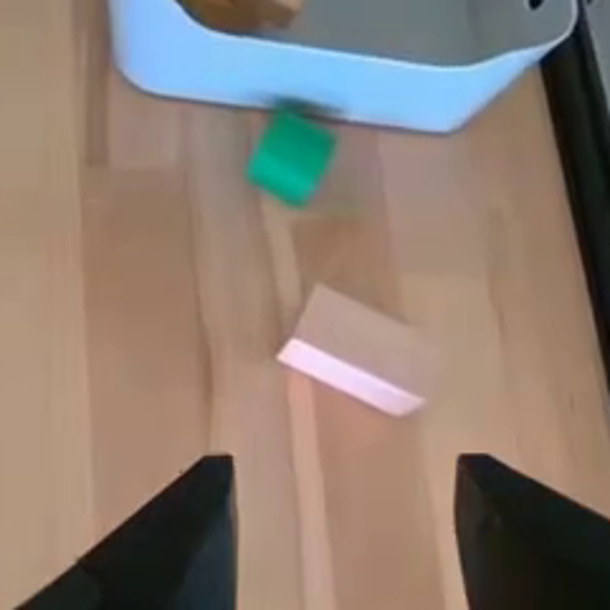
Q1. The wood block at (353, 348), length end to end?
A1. It's 0.06 m long.

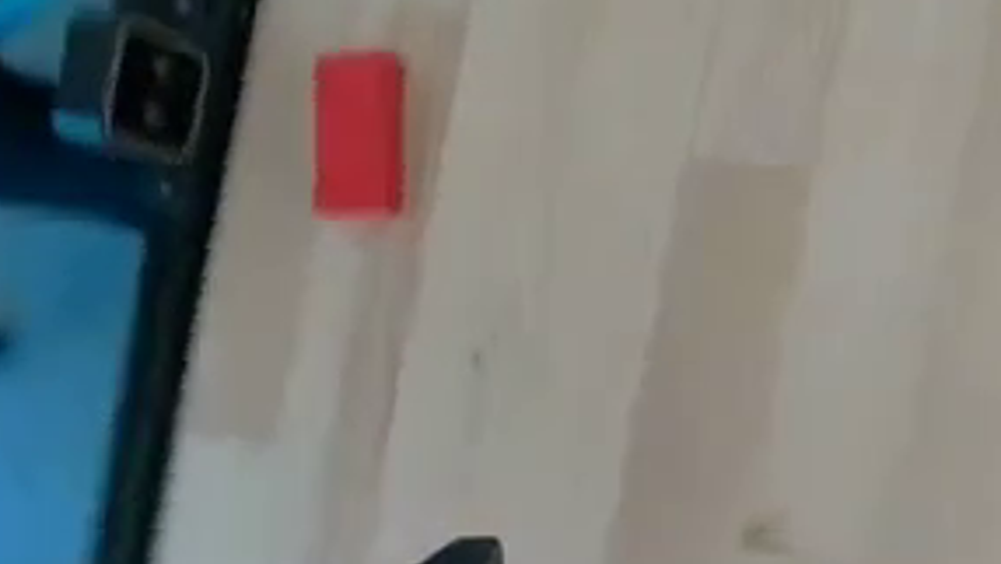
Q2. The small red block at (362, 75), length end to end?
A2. It's 0.06 m long.

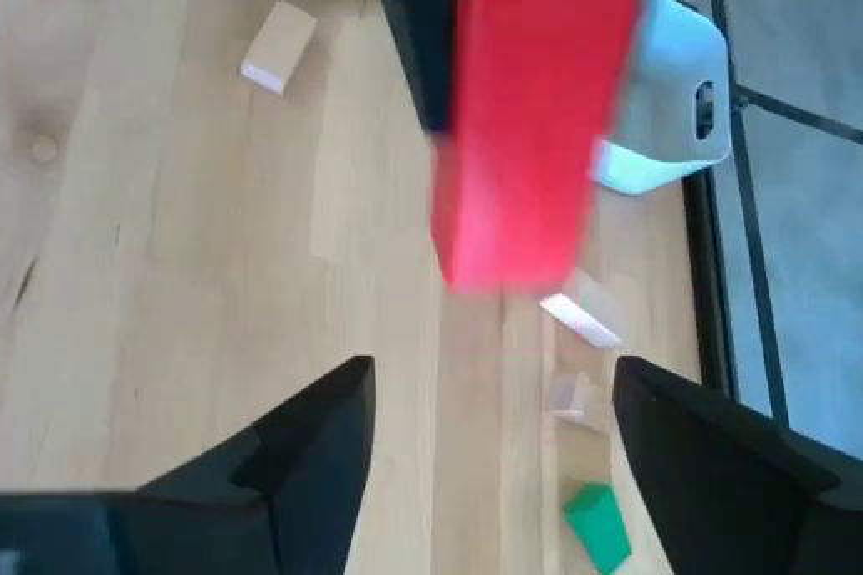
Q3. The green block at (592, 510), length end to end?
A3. It's 0.06 m long.

